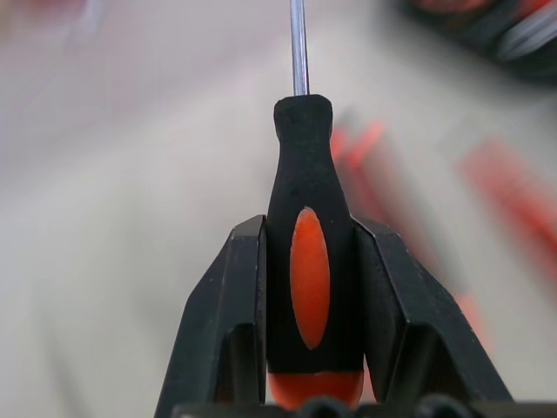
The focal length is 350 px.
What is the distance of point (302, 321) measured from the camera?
0.240ft

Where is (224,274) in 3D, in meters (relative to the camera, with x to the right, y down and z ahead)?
(-0.010, 0.012, 0.066)

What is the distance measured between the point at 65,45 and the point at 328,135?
25.0 centimetres

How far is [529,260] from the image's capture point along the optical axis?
0.470ft

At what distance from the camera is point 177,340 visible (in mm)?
59

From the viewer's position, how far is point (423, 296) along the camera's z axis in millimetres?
60

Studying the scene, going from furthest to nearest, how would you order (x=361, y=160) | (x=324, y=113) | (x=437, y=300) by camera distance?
(x=361, y=160) → (x=324, y=113) → (x=437, y=300)

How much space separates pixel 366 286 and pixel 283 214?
2.5 cm

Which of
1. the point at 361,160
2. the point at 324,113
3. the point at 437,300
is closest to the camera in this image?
the point at 437,300

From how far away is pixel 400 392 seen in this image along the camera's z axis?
2.42 inches

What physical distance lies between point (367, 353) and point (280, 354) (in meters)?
0.018

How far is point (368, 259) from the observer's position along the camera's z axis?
0.073 metres

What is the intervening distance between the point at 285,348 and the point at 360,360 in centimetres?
1.6

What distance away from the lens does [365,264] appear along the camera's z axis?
0.074 m

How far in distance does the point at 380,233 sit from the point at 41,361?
146 mm

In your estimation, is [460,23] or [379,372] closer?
[379,372]

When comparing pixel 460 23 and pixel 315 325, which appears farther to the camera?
pixel 460 23

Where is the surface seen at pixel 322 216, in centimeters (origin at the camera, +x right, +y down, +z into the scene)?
(1.0, 0.1, 8.0)

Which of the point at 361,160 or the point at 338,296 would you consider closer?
the point at 338,296

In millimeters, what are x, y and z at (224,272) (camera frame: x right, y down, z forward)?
(-10, 12, 67)

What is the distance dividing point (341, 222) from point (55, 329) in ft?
0.443

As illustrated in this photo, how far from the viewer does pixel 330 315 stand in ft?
0.241

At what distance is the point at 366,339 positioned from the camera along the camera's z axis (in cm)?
7.3
